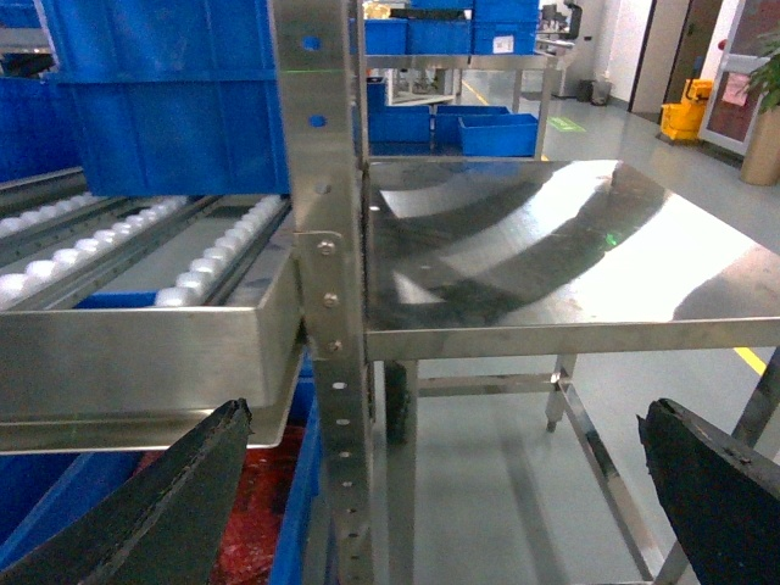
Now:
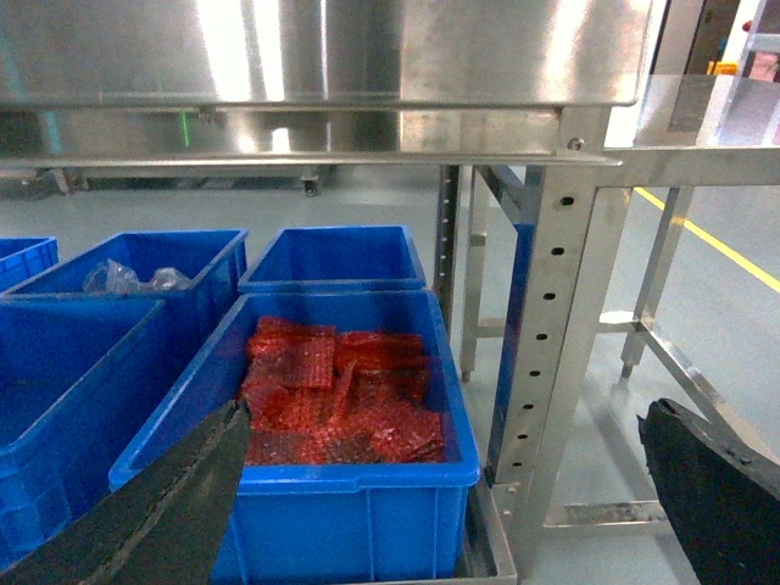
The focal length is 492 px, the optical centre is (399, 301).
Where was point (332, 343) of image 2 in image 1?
hidden
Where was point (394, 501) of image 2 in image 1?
out of view
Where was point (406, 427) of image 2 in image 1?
[251, 544]
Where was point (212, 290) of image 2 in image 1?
hidden
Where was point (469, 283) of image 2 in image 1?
hidden
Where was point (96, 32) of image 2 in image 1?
out of view
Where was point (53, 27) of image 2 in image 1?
out of view
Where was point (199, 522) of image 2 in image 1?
on the gripper
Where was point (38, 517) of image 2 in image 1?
out of view
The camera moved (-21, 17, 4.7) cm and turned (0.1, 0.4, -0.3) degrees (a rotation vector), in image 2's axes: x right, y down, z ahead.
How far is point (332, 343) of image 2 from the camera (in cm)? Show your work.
Same point in image 1: hidden, so can't triangulate
Estimated depth ≈ 82.5 cm
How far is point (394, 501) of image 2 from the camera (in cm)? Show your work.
Same point in image 1: out of view, so can't triangulate
Estimated depth ≈ 47.2 cm
